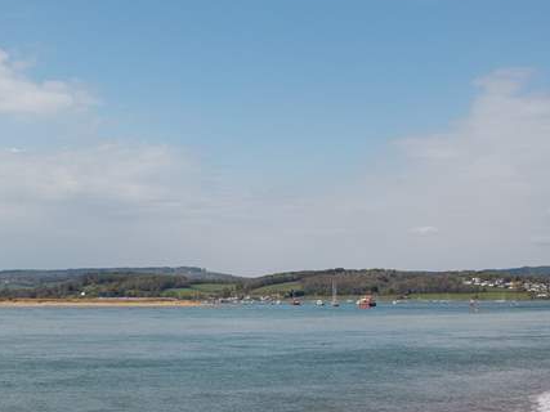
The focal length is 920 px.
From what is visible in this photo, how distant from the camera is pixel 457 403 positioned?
34.3 metres

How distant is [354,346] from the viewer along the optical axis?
72110mm

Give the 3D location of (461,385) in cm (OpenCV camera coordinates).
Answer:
(809, 795, 4130)

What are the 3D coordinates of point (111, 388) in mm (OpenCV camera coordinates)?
(-7066, 7868, 38785)

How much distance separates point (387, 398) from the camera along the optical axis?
117 feet

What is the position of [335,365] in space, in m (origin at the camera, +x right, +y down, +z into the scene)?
(3.36, 9.15, 52.97)

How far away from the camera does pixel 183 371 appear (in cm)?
4797

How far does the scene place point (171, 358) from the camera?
5850 cm

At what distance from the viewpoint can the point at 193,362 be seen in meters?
54.9

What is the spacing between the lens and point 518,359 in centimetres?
5766

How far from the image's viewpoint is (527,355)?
6134 centimetres

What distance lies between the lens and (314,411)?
1242 inches
